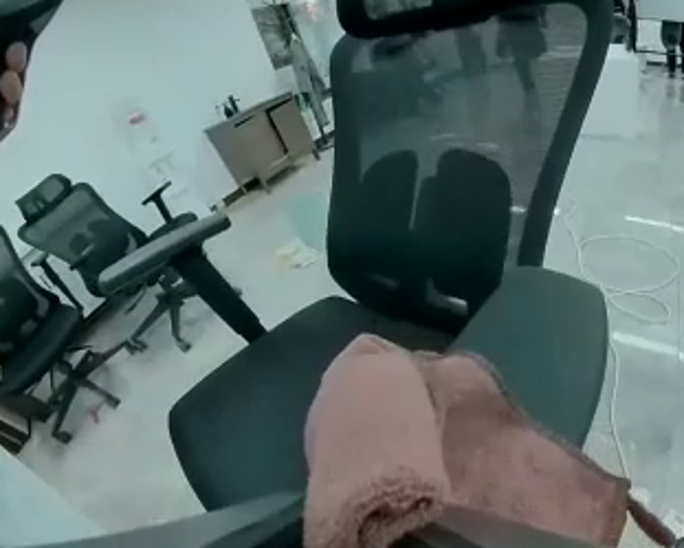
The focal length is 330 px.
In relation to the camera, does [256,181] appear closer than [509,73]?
No

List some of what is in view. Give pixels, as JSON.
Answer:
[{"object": "cloth", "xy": [396, 445]}, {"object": "seat", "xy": [539, 348]}]

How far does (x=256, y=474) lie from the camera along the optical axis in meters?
0.418

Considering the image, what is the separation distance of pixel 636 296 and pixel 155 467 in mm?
1958

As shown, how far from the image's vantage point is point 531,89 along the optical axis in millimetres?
421

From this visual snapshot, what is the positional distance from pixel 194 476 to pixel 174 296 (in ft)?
5.059

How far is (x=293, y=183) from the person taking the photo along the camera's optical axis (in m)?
3.244

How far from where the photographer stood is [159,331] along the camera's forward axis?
6.114 feet

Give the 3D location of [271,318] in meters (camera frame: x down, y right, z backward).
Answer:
(0.210, -0.346, -1.597)

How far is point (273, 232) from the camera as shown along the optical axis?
96.22 inches

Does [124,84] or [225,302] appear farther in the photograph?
[124,84]

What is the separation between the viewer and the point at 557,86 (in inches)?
15.42

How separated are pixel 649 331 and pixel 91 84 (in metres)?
3.845

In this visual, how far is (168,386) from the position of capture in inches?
56.52

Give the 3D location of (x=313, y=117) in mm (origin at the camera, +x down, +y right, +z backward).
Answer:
(-1956, -358, -4055)

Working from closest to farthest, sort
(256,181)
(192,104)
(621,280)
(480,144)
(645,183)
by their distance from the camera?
1. (480,144)
2. (621,280)
3. (645,183)
4. (192,104)
5. (256,181)

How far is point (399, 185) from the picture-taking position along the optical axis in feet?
2.013

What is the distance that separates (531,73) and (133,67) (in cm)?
334.8
